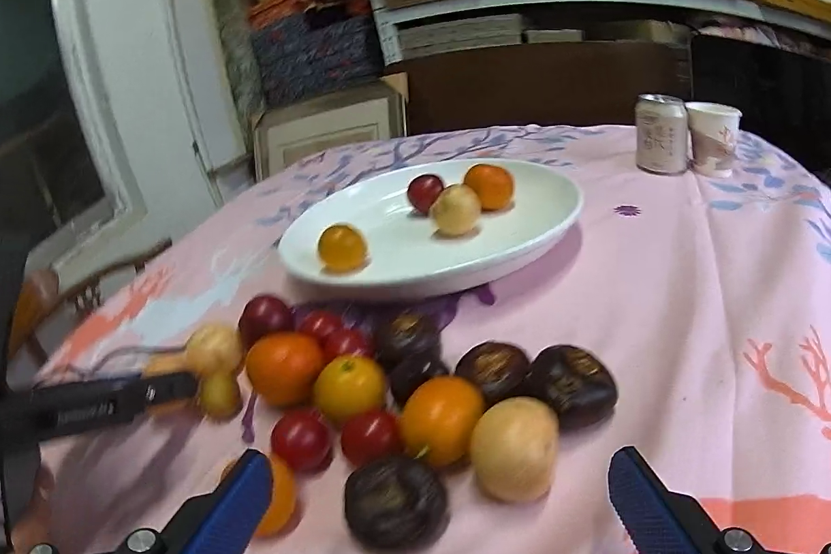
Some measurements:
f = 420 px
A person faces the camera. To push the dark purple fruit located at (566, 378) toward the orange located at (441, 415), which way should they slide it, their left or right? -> Right
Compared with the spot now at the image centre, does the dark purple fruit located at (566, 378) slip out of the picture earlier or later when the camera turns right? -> Later
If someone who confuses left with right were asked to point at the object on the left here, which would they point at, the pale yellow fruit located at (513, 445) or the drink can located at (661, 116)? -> The drink can
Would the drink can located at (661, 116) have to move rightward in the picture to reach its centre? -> No
